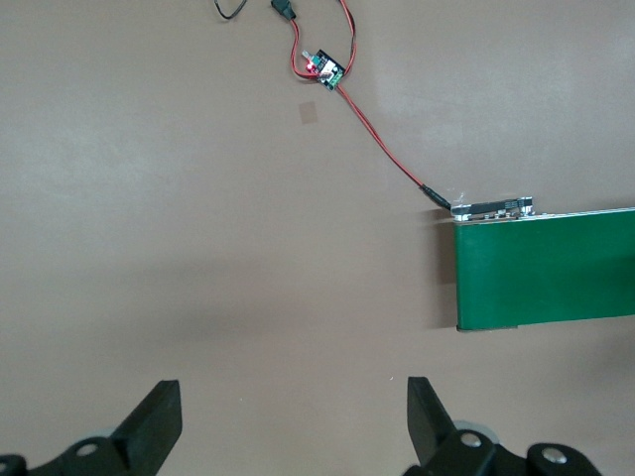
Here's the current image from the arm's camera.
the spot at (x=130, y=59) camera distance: 54.9 cm
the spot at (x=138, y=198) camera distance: 58.2 cm
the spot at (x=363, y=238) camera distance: 58.7 cm
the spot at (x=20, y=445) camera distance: 65.0 cm
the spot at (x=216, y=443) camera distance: 64.6 cm
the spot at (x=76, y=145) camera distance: 56.9 cm
